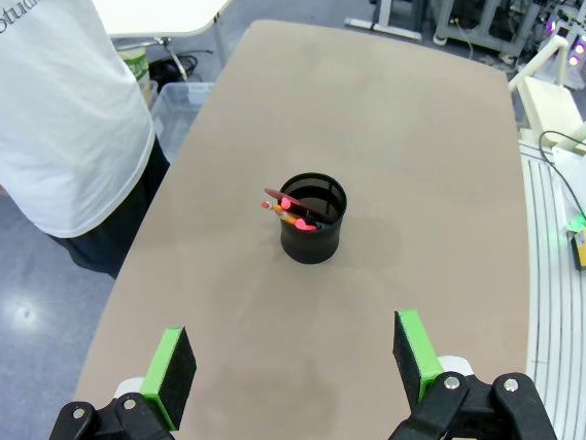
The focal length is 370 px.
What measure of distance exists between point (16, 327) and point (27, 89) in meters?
1.499

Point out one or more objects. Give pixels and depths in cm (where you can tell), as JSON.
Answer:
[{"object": "pen holder", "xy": [313, 217]}, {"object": "pens", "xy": [287, 204], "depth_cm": 43.3}]

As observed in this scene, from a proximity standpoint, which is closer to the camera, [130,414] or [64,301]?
[130,414]

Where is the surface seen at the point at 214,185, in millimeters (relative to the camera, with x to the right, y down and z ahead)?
(-121, -53, 569)

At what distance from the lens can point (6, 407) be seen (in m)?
1.171

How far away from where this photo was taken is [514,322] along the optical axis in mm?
459

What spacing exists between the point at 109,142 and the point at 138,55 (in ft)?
3.982

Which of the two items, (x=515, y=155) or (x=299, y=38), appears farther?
(x=299, y=38)

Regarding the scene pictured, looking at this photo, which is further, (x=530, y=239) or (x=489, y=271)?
(x=530, y=239)

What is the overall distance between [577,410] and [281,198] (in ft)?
2.223

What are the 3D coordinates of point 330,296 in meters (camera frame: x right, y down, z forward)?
(0.049, 0.101, 0.486)

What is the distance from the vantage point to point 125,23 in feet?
2.717

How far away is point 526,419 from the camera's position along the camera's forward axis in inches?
2.83

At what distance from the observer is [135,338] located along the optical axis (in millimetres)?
456

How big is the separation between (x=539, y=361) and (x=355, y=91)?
2.014ft

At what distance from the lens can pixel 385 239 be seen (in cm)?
52.5

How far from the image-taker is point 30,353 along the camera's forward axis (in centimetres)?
130.2

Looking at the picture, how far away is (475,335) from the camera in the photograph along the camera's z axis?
453 mm
